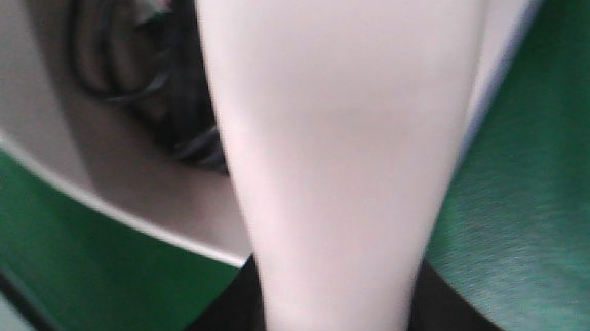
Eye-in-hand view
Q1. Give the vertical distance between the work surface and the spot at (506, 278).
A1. It's 0 centimetres up.

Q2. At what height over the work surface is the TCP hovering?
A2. I'd estimate 9 centimetres.

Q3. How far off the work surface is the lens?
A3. It's 19 centimetres up.

